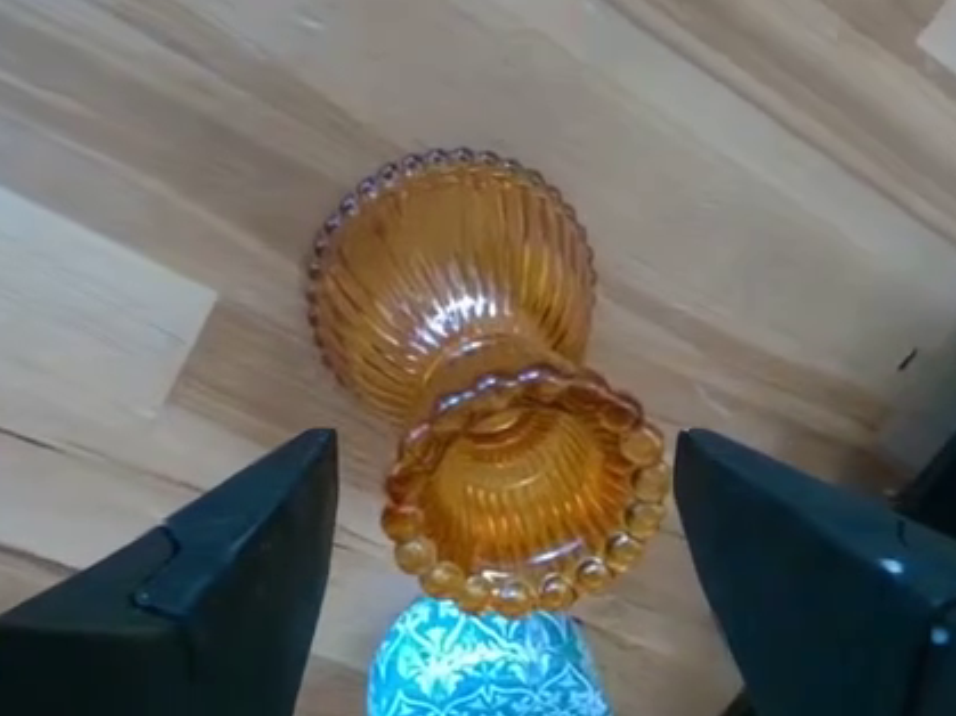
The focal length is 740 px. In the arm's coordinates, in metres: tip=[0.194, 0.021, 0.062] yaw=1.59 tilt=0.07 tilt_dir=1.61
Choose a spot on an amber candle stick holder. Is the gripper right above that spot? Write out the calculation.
Amber candle stick holder: at (452, 279)
Spot straight below the gripper: (518, 456)
Offset right in the image ≈ -0.006 m
Offset up in the image ≈ 0.013 m
Image right, in the arm's axes = (cos(yaw), sin(yaw)) = (cos(1.59), sin(1.59)) = (-0.019, 1.000)
Image up, in the arm's axes = (-sin(yaw), cos(yaw)) = (-1.000, -0.019)
Move = offset right · image right + offset up · image up = -0.006 · (-0.019, 1.000) + 0.013 · (-1.000, -0.019) = (-0.013, -0.006) m
New position = tip + move = (0.194, 0.021) + (-0.013, -0.006) = (0.181, 0.015) m
Length of the move = √((-0.013)² + (-0.006)²) = 0.014 m
Lined up (within 0.02 m)? 0.014 < 0.02, so yes
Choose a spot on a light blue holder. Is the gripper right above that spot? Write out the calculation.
Light blue holder: at (478, 678)
Spot straight below the gripper: (518, 456)
Offset right in the image ≈ 0.000 m
Offset up in the image ≈ -0.084 m
Image right, in the arm's axes = (cos(yaw), sin(yaw)) = (cos(1.59), sin(1.59)) = (-0.019, 1.000)
Image up, in the arm's axes = (-sin(yaw), cos(yaw)) = (-1.000, -0.019)
Move = offset right · image right + offset up · image up = 0.000 · (-0.019, 1.000) + (-0.084) · (-1.000, -0.019) = (0.084, 0.002) m
New position = tip + move = (0.194, 0.021) + (0.084, 0.002) = (0.278, 0.023) m
Length of the move = √(0.084² + 0.002²) = 0.084 m
Lined up (within 0.02 m)? 0.084 ≥ 0.02, so no
